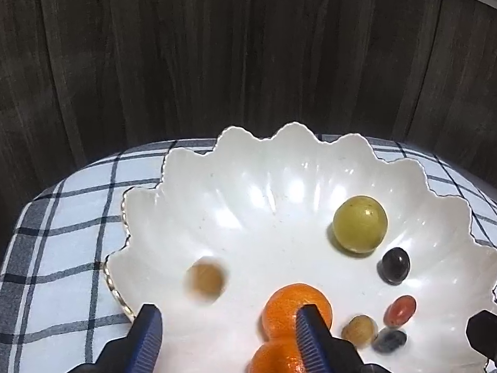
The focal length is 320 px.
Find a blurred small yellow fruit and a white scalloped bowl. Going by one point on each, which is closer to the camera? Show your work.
Blurred small yellow fruit: at (205, 279), depth ≈ 23.5 cm
White scalloped bowl: at (269, 193), depth ≈ 29.0 cm
Compare the depths: 23.5 < 29.0
Closer: blurred small yellow fruit
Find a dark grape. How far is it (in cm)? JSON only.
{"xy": [394, 265], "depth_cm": 23.0}
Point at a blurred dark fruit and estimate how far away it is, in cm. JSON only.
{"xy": [388, 340], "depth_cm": 19.7}
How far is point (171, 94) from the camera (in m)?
0.54
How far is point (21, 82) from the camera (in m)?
0.31
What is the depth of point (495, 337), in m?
0.10
